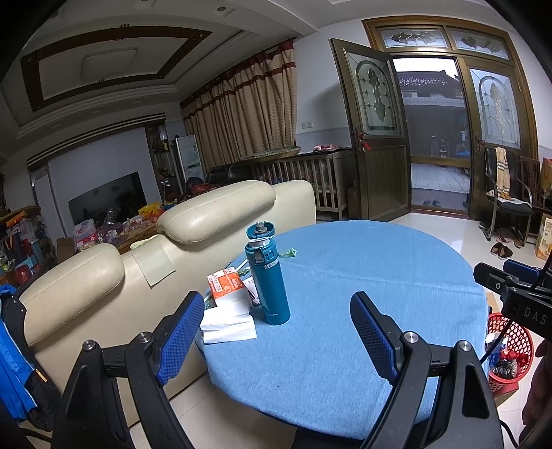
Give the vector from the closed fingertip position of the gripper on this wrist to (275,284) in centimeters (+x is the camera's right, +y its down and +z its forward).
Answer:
(0.1, 6.1, 30.3)

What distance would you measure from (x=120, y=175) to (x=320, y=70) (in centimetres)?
393.4

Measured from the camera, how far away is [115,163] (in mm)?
3131

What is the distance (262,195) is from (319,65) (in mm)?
2629

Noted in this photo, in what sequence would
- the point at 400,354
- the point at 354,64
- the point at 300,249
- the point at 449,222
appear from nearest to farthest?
the point at 400,354 → the point at 300,249 → the point at 354,64 → the point at 449,222

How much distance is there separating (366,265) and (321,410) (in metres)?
0.461

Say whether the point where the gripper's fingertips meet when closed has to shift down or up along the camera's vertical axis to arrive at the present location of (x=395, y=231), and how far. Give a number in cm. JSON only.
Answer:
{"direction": "up", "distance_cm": 5.9}

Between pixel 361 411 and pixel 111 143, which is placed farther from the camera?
pixel 111 143

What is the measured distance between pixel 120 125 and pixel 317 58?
3.807m

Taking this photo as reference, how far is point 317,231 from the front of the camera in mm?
912

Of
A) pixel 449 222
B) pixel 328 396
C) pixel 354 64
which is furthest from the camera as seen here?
pixel 449 222

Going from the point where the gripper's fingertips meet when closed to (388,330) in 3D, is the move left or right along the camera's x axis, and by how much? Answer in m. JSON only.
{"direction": "right", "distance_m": 0.053}

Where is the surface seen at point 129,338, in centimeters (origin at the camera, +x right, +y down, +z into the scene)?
(-46.3, 32.0, 50.5)

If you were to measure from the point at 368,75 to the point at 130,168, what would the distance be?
428.1 cm

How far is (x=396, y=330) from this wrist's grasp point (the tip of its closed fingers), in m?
0.076

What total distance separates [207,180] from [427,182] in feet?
12.872

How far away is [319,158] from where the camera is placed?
7.199ft

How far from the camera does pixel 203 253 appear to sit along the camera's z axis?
2.376ft

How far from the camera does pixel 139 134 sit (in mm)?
3411

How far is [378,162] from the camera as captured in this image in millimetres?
1931

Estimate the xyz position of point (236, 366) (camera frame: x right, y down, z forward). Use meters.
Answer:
(-0.080, 0.268, 0.380)

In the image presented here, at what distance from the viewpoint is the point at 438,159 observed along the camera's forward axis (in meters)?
1.992

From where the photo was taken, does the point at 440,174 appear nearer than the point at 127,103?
Yes

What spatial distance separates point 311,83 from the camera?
2.391 m

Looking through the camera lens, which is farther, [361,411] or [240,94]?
[240,94]

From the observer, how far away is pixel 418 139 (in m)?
2.088

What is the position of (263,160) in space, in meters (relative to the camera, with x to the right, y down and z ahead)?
(-0.146, -0.972, 2.558)
